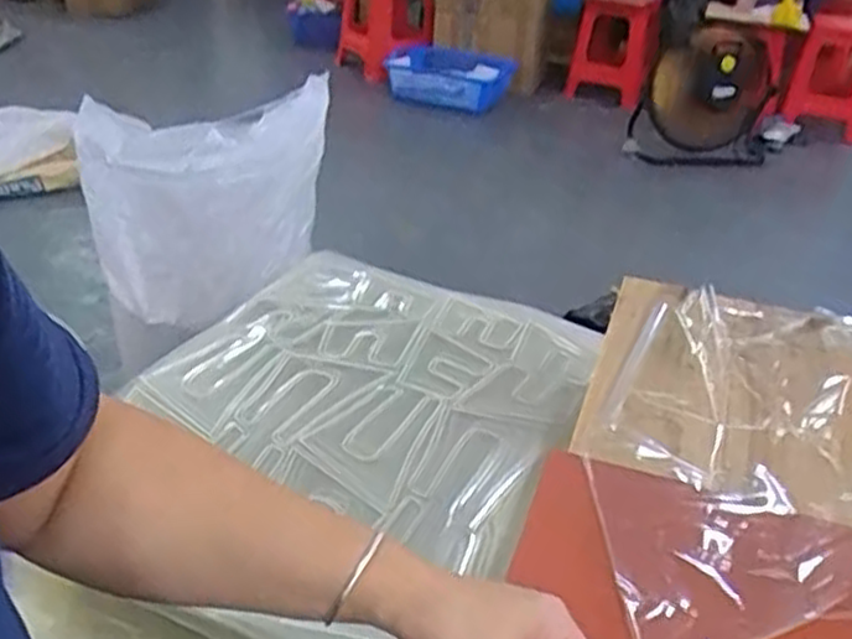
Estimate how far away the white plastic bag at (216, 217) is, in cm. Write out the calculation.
Endpoints: (327, 73), (114, 298)
Physical size: about 47.1 cm
Size in the image = sqrt((327 - 114)^2 + (298 - 73)^2) = 310 px
Focal length: about 860 px
Distance = focal length * physical size / size in the image = 860 * 47.1 / 310 = 130.7 cm
